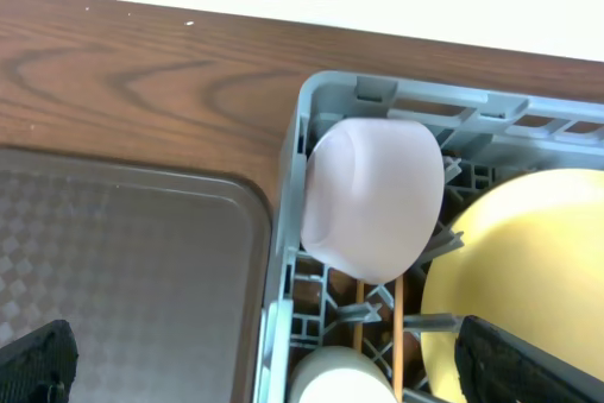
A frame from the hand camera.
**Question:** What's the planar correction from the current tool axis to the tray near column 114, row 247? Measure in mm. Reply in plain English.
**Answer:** To line the gripper up with the tray near column 114, row 247 in its own frame, it should move 126 mm left and 95 mm down.

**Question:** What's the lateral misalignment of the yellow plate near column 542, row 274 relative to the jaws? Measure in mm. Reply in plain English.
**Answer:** Seen from the wrist camera, the yellow plate near column 542, row 274 is offset from the fingertips by 174 mm right.

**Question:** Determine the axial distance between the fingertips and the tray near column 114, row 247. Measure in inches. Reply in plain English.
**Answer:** Moving straight along its axis, the tool tip reaches the level of the tray near column 114, row 247 after 8.6 in.

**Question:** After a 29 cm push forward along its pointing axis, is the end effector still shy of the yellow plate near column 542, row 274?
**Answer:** No.

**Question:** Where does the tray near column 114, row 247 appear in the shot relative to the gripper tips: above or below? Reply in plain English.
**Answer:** In the shot, the tray near column 114, row 247 is above the gripper tips.

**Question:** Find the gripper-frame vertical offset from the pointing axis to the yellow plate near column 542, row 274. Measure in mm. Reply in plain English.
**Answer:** The up/down move of the end effector in its own frame that lines it up with the yellow plate near column 542, row 274 is 61 mm down.

